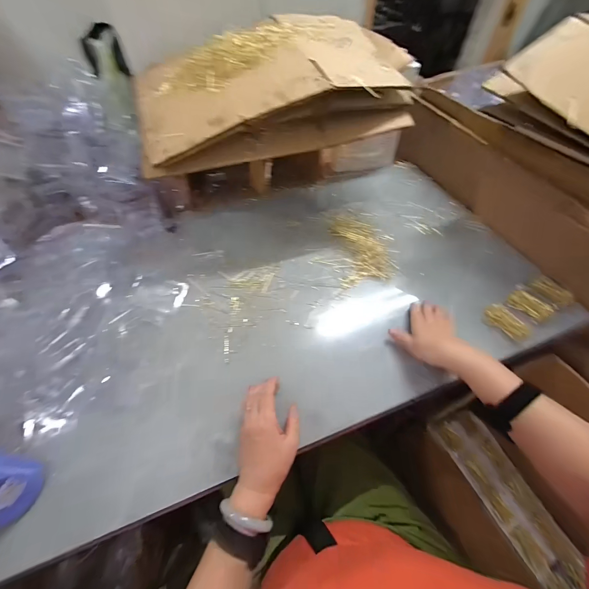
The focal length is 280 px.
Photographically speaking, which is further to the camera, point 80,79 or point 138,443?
point 80,79

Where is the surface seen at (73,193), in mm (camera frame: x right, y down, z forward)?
(-484, -221, 612)

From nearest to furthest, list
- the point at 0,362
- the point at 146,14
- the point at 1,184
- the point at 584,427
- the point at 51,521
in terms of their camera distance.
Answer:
the point at 584,427, the point at 51,521, the point at 0,362, the point at 1,184, the point at 146,14

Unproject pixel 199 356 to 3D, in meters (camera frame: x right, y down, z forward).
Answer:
(-0.163, 0.106, 0.480)

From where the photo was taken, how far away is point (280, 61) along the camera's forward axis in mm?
531

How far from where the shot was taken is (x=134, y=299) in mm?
530

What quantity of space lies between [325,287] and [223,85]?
435 mm

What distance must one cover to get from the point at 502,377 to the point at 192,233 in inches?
24.60

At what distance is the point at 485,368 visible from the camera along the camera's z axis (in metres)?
0.38

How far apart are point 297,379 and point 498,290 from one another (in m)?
0.47

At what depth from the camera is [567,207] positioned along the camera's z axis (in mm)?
543

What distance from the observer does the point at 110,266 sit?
0.58 m

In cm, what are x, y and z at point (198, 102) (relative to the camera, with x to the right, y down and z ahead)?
(-17.8, -35.6, 51.8)

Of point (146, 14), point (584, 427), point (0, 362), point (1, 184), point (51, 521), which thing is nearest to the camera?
point (584, 427)

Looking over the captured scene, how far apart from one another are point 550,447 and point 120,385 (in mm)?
586

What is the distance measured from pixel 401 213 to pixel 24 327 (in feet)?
2.77

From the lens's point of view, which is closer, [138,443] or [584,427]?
[584,427]

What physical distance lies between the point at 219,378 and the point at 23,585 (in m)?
0.54

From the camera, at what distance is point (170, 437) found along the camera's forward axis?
41.5 cm

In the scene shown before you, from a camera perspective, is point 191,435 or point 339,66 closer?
point 191,435

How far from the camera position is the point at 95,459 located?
0.40 meters

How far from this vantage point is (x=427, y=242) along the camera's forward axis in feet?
2.30

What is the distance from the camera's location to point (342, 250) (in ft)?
2.05
